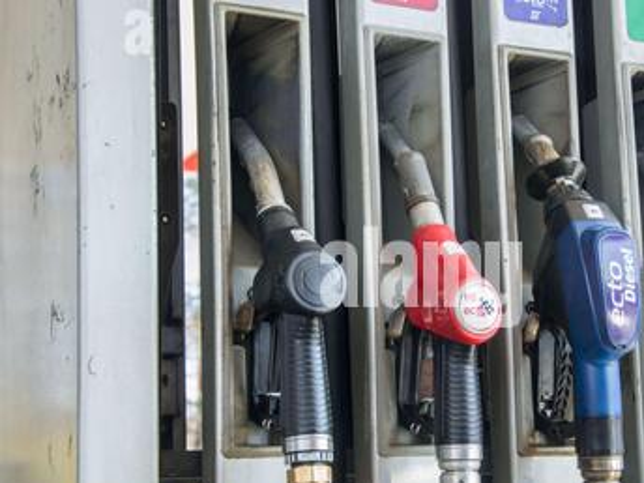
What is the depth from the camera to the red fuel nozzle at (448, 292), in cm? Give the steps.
Opposite edges: (448, 225), (448, 340)
Real span across the view ≈ 10.6 cm
Span in pixels = 340 - 225 = 115 px
Focal length ≈ 1430 px
Distance from the camera = focal length × real span / span in pixels = 1430 × 10.6 / 115 = 131.8 cm
